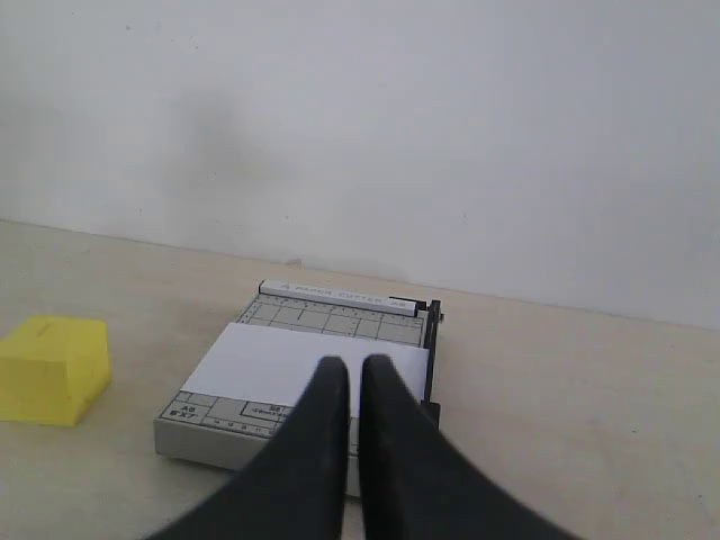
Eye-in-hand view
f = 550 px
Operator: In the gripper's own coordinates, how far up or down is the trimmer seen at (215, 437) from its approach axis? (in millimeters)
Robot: 186 mm down.
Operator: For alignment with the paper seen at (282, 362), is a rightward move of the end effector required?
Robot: Nope.
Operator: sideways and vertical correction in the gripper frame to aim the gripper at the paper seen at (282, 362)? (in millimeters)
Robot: 58 mm left, 180 mm down.
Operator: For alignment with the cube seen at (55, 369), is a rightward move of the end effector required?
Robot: Nope.
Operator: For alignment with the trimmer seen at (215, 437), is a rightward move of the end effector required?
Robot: Nope.
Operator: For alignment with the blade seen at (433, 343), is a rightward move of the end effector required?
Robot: Yep.
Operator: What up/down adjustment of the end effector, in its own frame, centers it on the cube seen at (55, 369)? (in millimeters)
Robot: 159 mm down.
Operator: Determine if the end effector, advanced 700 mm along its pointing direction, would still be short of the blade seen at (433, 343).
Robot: Nope.
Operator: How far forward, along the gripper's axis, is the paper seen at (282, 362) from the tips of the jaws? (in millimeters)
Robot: 298 mm.
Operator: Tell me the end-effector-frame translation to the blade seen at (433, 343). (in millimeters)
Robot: 71 mm right, 178 mm down, 325 mm forward.
